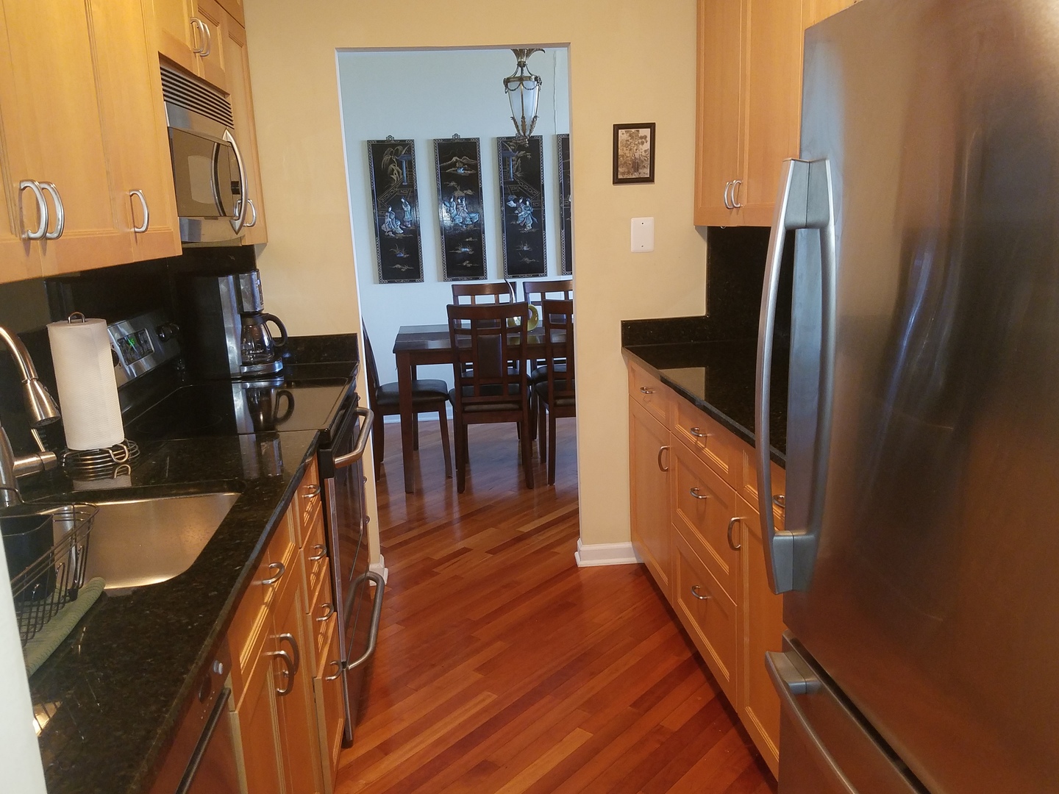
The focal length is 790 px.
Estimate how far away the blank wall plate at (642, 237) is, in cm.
300.6
